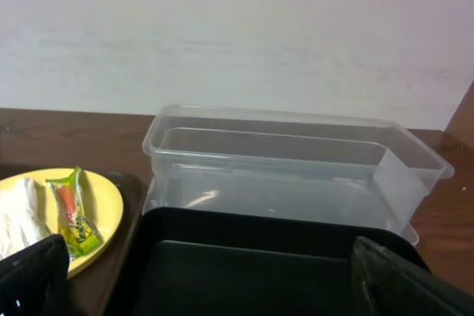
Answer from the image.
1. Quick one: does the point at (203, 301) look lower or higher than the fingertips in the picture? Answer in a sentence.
The point at (203, 301) is lower in the picture.
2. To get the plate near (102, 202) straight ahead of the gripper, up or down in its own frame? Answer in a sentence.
To aim directly at the plate near (102, 202), the end effector must shift, in its own frame, down.
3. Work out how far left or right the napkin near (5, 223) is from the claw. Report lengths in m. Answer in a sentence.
Compared with the fingertips, the napkin near (5, 223) sits off to the side by 0.215 m left.
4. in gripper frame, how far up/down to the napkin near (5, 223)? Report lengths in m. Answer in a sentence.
The up/down offset of the napkin near (5, 223) from the tool axis, in the gripper's own frame, is 0.120 m down.
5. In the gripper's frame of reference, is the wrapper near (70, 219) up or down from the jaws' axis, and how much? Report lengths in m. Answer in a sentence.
The TCP, moving up or down in the gripper frame to center on the wrapper near (70, 219), needs to go 0.128 m down.
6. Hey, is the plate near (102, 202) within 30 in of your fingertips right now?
yes
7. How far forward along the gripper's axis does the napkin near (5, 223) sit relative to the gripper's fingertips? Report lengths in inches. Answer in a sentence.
The axial distance from the jaws to the napkin near (5, 223) is 6.8 in.
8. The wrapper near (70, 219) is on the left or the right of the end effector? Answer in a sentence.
Relative to the gripper, the wrapper near (70, 219) is on the left.
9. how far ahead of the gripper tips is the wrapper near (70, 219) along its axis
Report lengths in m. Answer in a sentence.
The forward offset of the wrapper near (70, 219) from the gripper's fingertips along the tool axis is 0.192 m.
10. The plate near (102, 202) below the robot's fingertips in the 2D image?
No.
